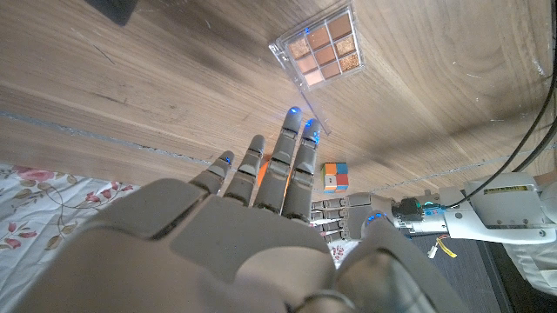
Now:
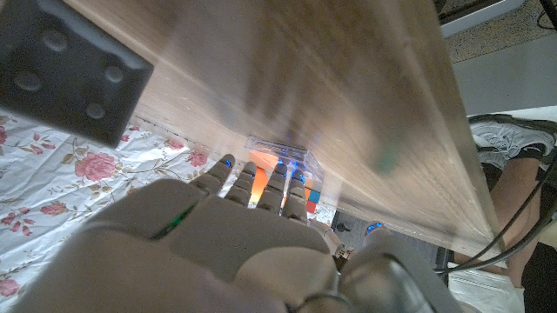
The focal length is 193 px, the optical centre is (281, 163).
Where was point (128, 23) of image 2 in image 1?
out of view
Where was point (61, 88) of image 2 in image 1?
out of view
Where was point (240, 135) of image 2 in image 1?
[266, 51]
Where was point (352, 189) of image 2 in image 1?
[392, 91]
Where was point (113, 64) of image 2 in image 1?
out of view
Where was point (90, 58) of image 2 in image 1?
out of view
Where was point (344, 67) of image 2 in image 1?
out of view
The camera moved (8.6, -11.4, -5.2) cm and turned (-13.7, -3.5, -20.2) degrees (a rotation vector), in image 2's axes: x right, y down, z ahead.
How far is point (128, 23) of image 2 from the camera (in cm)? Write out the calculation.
Match in image 1: out of view, so can't triangulate
Depth by eye ≈ 9.1 cm
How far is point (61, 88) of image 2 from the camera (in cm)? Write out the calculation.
Match in image 1: out of view, so can't triangulate
Depth by eye ≈ 9.6 cm
